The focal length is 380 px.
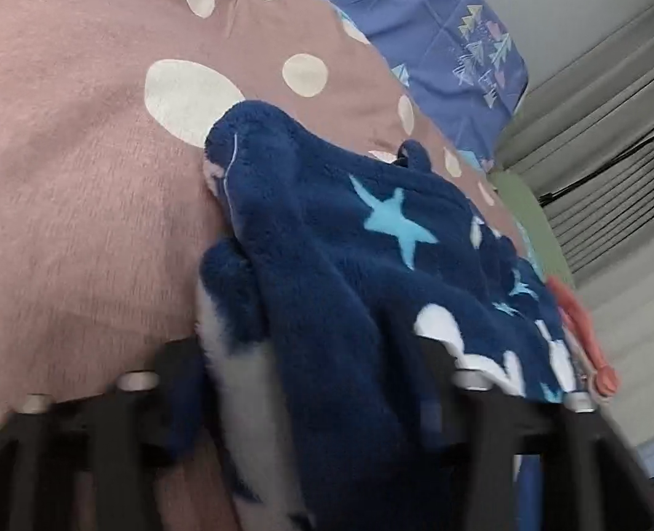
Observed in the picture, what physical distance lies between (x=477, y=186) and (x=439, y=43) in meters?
0.476

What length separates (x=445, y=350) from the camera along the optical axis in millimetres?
92

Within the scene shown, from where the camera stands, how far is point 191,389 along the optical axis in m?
0.084

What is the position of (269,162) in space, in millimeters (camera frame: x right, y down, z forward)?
(-20, -36, 129)

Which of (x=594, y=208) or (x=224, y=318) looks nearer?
(x=224, y=318)

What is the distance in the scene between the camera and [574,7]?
1.065 metres

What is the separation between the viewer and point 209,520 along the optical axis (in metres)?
0.082

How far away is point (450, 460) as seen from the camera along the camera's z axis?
6.7cm

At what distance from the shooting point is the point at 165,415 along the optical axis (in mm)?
71

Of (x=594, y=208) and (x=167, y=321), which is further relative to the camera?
(x=594, y=208)

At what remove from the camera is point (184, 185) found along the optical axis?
0.131 m

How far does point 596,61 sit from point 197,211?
6.382 ft

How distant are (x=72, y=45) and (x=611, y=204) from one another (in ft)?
5.254

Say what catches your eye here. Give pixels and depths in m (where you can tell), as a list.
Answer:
- dark blue fleece garment [374,243]
- coral cloth [583,329]: 0.606 m
- pink-brown dotted bedspread [4,120]: 0.081 m

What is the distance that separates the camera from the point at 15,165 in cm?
8.1

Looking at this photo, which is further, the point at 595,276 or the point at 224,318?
the point at 595,276

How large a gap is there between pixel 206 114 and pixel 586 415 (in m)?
0.183

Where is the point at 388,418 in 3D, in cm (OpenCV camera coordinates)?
(1.5, 3.7, 8.6)
